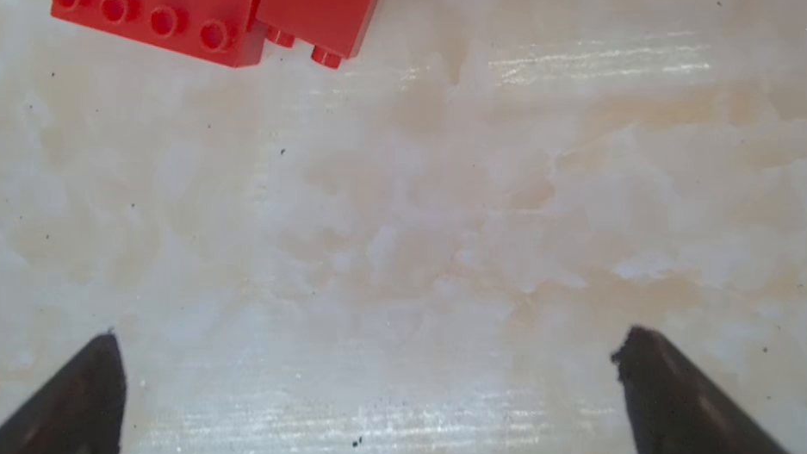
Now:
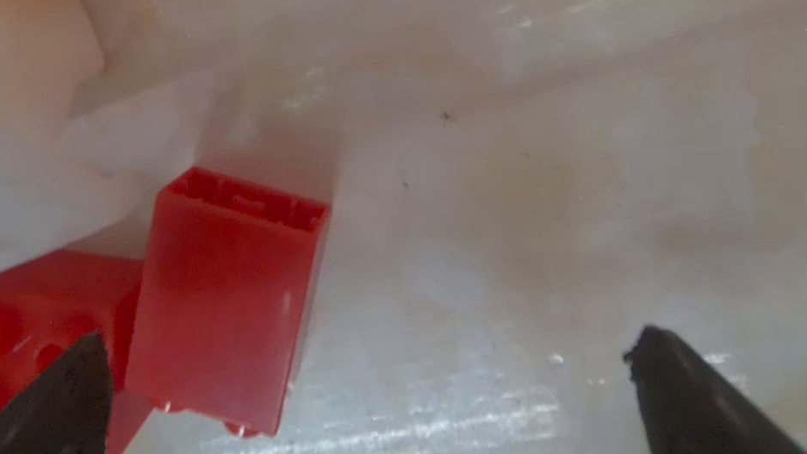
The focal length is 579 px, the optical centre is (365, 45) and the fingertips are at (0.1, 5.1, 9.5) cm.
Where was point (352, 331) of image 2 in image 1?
[400, 26]
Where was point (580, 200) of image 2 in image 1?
out of view
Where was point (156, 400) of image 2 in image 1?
[273, 29]
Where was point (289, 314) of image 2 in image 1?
out of view
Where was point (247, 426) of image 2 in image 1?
[331, 51]
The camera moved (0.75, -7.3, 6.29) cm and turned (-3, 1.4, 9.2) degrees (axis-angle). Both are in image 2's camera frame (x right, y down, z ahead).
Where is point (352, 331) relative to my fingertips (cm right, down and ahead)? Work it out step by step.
Match in image 1: (400, 26)
Lens distortion: small
With the camera's turn undone = (400, 26) rotated by (3, -1.4, -9.2) degrees = (380, -9)
Shift in y = -9 - 331 = -340 px
Pixels from centre = -9 - 45 = -54 px
Depth = (focal length * move down - pixels from centre * move ahead) / shift = (579 * (-7.3) - (-54) * 6.29) / (-340) = (-4226.7 - (-339.66)) / (-340) = -3887.04 / (-340) = 11.4 cm
Right of the camera ≈ -0.3 cm
Down from the camera ≈ 5.2 cm
From the fingertips = (right, down, depth) - fingertips = (-0.3, 5.2, 11.4) - (0.1, 5.1, 9.5) = (-0.4, 0.1, 1.9) cm
Between the fingers? no
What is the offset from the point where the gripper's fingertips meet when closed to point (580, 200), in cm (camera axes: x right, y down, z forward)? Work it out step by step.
Match in image 1: out of view, so can't triangulate
Estimated depth ≈ 11.4 cm
Right of the camera ≈ 4.2 cm
Down from the camera ≈ 2.8 cm
From the fingertips = (right, down, depth) - fingertips = (4.2, 2.8, 11.4) - (0.1, 5.1, 9.5) = (4.1, -2.3, 1.9) cm
Between the fingers? no
